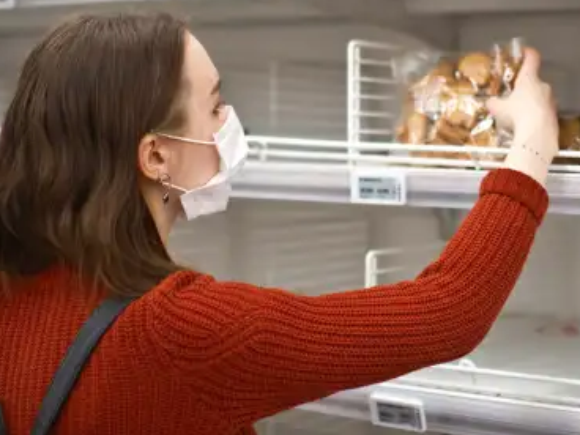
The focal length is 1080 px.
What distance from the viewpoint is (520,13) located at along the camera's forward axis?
7.45ft

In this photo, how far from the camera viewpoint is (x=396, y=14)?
2.25 meters

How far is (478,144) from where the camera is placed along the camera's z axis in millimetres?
1822

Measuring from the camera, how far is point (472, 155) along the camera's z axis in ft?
6.00

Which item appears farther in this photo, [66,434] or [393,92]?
[393,92]

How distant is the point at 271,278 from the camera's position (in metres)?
2.66

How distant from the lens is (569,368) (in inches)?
73.9

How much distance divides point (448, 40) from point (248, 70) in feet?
1.87

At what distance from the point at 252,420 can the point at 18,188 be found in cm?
39

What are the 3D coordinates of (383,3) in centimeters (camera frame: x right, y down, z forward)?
(19, -44, 220)

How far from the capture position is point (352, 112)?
191cm

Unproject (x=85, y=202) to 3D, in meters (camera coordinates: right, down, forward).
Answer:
(-0.24, -0.02, 1.30)

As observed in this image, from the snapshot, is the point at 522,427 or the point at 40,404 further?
the point at 522,427

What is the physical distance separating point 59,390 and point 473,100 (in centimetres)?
92

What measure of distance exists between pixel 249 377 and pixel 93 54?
421 mm

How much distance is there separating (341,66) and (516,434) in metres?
1.14

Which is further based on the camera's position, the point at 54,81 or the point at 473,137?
the point at 473,137

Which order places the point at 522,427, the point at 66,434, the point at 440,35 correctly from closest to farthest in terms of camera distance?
1. the point at 66,434
2. the point at 522,427
3. the point at 440,35

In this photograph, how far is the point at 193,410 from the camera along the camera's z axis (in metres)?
1.25

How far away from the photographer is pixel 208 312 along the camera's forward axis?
3.99ft

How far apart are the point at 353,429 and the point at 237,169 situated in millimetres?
1295

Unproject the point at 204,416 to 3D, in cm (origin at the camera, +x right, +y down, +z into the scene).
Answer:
(-10, 22, 126)

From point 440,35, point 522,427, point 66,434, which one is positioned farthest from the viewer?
point 440,35
